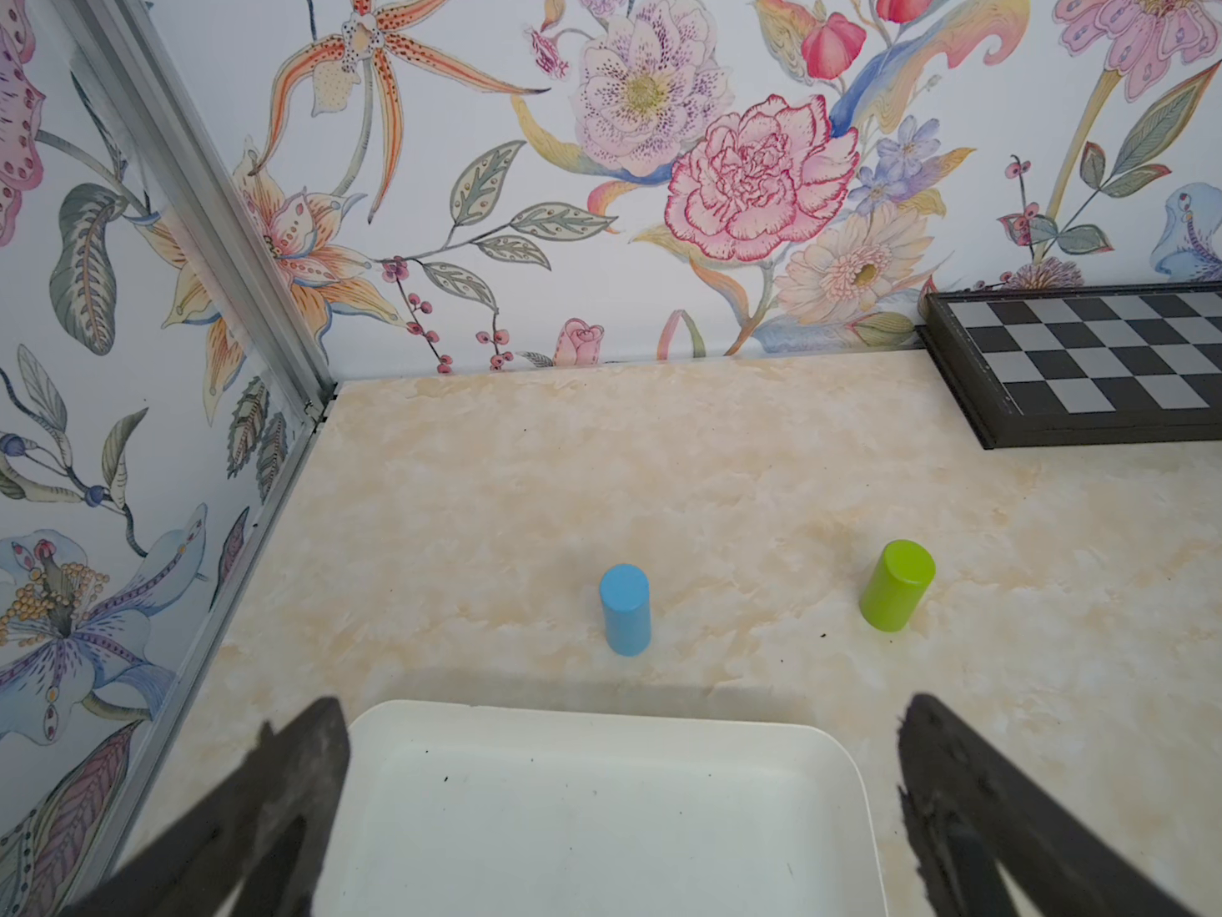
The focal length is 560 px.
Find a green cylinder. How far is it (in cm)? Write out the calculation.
Position in the image: (905, 571)
Edge pixels: (871, 625), (920, 545)
Apparent size = sqrt((920 - 871)^2 + (625 - 545)^2) = 94 px
Physical size ≈ 6.1 cm
Depth = focal length * physical size / apparent size = 560 * 6.1 / 94 = 36.3 cm
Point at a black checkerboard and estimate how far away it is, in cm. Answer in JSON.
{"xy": [1161, 355], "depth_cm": 47.2}
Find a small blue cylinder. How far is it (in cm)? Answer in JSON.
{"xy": [627, 596], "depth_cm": 32.9}
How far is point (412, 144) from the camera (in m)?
0.444
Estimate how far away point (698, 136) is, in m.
0.447
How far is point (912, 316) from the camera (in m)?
0.565
